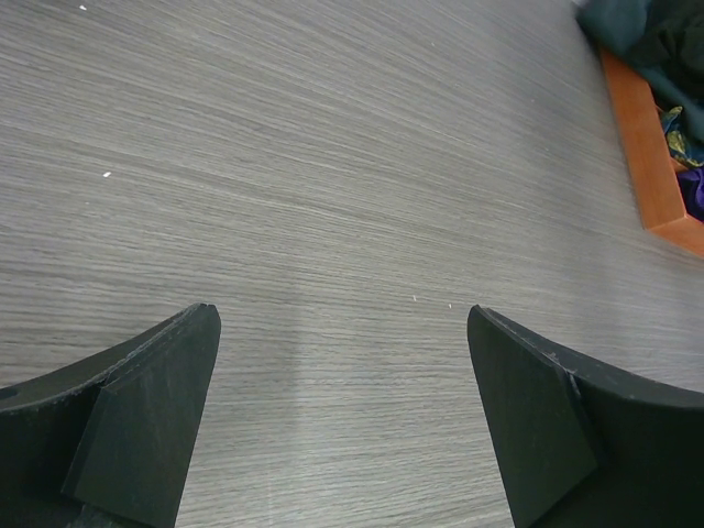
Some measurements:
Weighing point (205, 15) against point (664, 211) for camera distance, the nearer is point (205, 15).
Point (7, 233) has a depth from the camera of 189 mm.
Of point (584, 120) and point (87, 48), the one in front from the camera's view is point (87, 48).
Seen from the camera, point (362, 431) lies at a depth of 253 mm.
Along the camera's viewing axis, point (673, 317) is 526 mm out.
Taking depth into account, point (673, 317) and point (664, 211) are 134 mm apart.
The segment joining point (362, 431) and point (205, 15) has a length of 282 mm.
